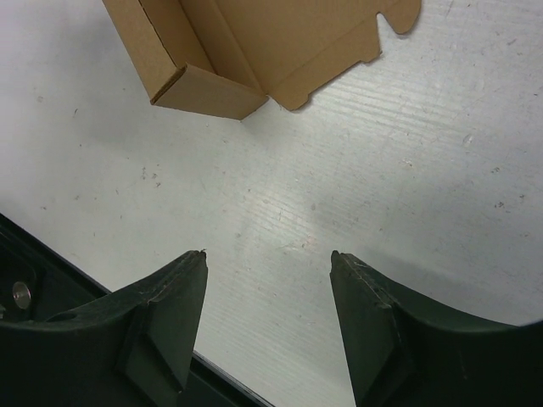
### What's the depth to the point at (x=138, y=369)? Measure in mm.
Somewhere near 72 millimeters.

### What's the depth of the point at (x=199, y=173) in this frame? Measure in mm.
Depth: 250 millimeters.

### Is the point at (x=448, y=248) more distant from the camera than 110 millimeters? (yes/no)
Yes.

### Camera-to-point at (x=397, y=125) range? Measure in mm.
The camera is 191 millimeters from the point at (x=397, y=125).

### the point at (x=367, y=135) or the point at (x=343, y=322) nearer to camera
The point at (x=343, y=322) sits closer.

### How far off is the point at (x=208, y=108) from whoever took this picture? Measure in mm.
The camera is 191 millimeters from the point at (x=208, y=108).

